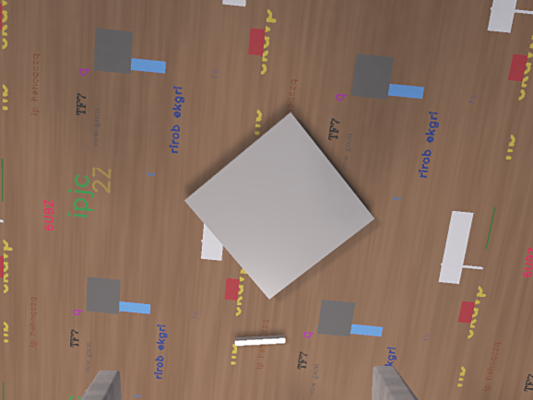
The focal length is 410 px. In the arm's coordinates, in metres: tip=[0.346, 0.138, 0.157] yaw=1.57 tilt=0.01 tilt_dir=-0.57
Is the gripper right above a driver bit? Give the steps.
Driver bit: pixel (260, 340)
Going straight down, the gripper lands at: (245, 291)
Gap right in the picture ≈ 0.009 m
Gap up in the picture ≈ -0.032 m
Picture right, in the arm's axes = (cos(yaw), sin(yaw)) = (cos(1.57), sin(1.57)) = (0.001, 1.000)
Picture up, in the arm's axes = (-sin(yaw), cos(yaw)) = (-1.000, 0.001)
Move = gap right · picture right + gap up · picture up = 0.009 · (0.001, 1.000) + (-0.032) · (-1.000, 0.001) = (0.032, 0.009) m
Target = tip + move = (0.346, 0.138) + (0.032, 0.009) = (0.378, 0.147) m
Distance to move = √(0.032² + 0.009²) = 0.033 m
Lined up (within 0.02 m)? 0.033 ≥ 0.02, so no
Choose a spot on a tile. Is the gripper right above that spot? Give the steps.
Tile: pixel (279, 206)
Going straight down, the gripper lands at: (245, 291)
Gap right in the picture ≈ 0.021 m
Gap up in the picture ≈ 0.057 m
Picture right, in the arm's axes = (cos(yaw), sin(yaw)) = (cos(1.57), sin(1.57)) = (0.001, 1.000)
Picture up, in the arm's axes = (-sin(yaw), cos(yaw)) = (-1.000, 0.001)
Move = gap right · picture right + gap up · picture up = 0.021 · (0.001, 1.000) + 0.057 · (-1.000, 0.001) = (-0.057, 0.021) m
Target = tip + move = (0.346, 0.138) + (-0.057, 0.021) = (0.289, 0.159) m
Distance to move = √((-0.057)² + 0.021²) = 0.061 m
Lined up (within 0.02 m)? 0.061 ≥ 0.02, so no
